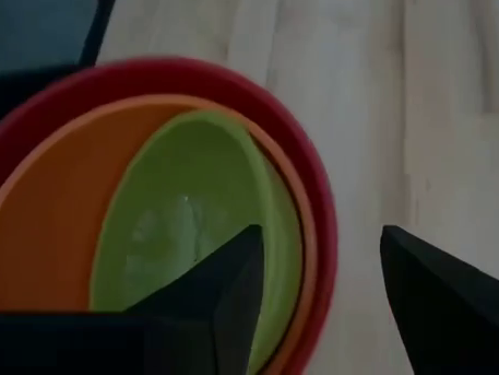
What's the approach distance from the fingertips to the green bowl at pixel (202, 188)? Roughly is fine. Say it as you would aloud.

fifteen centimetres

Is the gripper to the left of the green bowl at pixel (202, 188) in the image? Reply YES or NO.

NO

